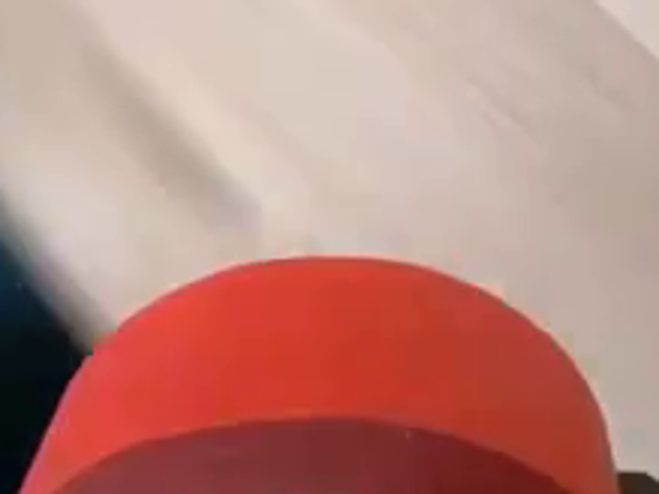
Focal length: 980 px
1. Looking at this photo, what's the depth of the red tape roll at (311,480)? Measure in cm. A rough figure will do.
Roughly 8 cm.
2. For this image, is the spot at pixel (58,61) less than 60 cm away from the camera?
Yes.
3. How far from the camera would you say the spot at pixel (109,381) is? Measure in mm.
Roughly 92 mm.
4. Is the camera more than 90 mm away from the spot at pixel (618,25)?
Yes.
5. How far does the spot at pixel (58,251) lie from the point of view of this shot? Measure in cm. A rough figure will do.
Roughly 30 cm.
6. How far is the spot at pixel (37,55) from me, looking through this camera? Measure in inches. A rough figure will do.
Roughly 11 in.
